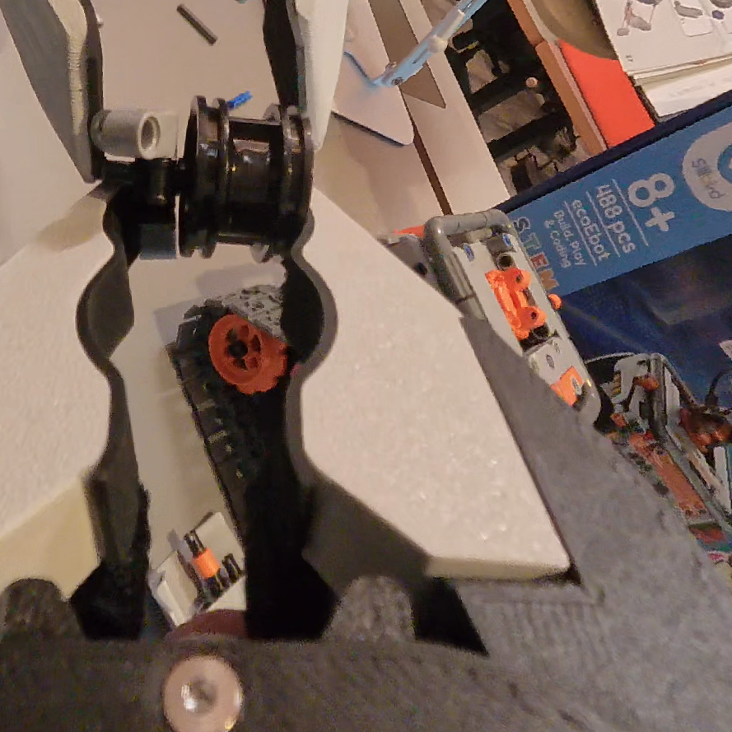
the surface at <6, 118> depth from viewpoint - 237 millimetres
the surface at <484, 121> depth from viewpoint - 2668 millimetres
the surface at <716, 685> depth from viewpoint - 68 millimetres
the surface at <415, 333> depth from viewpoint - 95 millimetres
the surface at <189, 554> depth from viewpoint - 252 millimetres
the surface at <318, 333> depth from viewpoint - 100 millimetres
